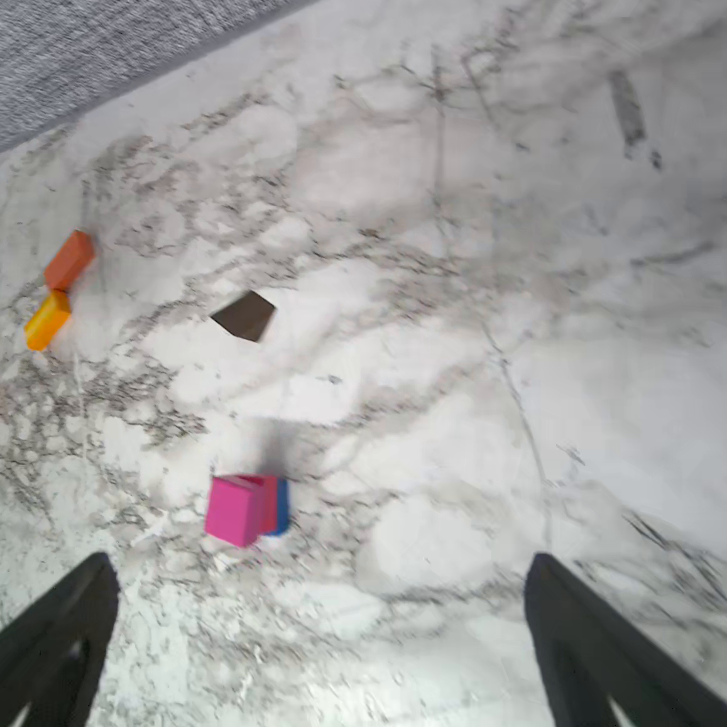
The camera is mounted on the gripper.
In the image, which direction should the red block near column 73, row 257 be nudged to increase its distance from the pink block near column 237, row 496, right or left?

Left

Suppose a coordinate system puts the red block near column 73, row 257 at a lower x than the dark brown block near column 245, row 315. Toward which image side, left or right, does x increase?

Right

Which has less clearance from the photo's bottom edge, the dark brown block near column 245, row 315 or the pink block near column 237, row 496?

The pink block

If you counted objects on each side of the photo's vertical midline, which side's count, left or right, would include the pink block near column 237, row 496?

Left

